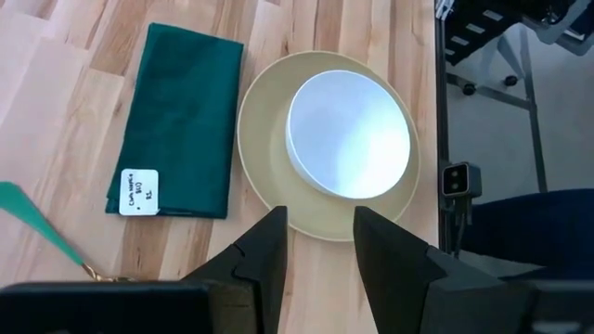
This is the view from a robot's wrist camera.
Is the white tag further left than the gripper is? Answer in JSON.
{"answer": true}
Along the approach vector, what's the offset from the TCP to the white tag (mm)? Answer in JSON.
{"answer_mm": 187}
